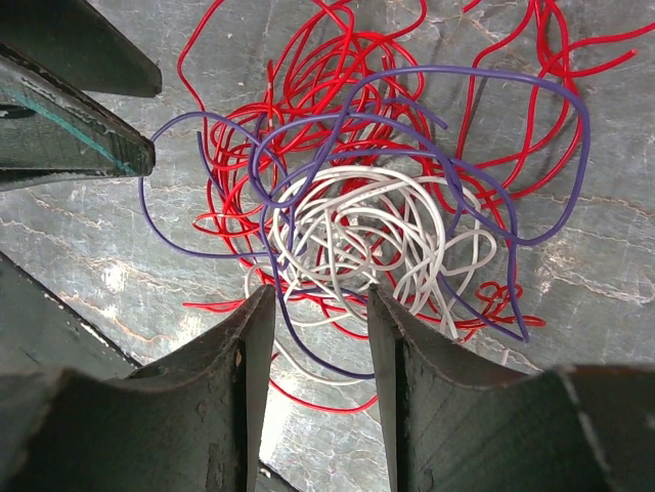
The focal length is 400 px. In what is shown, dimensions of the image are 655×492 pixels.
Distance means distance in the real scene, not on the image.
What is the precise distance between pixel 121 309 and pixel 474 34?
10.46 inches

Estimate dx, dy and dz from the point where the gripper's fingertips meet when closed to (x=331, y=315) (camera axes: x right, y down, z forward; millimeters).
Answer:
(5, 16, 54)

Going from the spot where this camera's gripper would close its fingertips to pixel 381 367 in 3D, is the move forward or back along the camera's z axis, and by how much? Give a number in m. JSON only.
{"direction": "back", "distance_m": 0.032}

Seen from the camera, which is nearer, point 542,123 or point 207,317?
point 542,123

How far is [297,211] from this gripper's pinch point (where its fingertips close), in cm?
4.2

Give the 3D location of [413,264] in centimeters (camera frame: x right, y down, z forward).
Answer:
(3.8, 0.8, 17.4)

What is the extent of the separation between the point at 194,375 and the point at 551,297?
0.475ft

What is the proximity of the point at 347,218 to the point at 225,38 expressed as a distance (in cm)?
11.9

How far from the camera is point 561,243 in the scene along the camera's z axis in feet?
0.512

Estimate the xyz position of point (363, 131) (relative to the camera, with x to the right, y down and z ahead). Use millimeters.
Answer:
(17, -51, 178)

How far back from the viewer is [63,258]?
296mm

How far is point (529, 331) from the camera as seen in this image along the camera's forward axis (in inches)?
6.51

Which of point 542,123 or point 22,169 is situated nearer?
point 22,169

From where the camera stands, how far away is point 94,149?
12.3 cm

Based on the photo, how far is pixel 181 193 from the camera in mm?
237

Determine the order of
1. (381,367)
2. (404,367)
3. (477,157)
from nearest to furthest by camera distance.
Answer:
(404,367), (381,367), (477,157)

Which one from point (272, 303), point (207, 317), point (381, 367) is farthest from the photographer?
point (207, 317)

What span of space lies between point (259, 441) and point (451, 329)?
3.64 inches

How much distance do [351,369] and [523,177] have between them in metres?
0.120

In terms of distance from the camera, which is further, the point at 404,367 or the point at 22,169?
the point at 22,169

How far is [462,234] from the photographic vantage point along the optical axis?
169 mm

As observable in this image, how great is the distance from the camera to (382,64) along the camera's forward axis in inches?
6.94

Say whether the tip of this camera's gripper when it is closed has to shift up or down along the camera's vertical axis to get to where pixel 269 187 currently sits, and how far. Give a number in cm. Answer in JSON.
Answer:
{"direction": "up", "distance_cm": 4.9}

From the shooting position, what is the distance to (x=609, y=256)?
0.491 feet

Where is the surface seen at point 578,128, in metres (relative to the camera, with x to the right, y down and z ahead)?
(0.094, -0.044, 0.147)

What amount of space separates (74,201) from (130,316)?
9.2cm

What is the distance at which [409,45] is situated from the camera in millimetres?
170
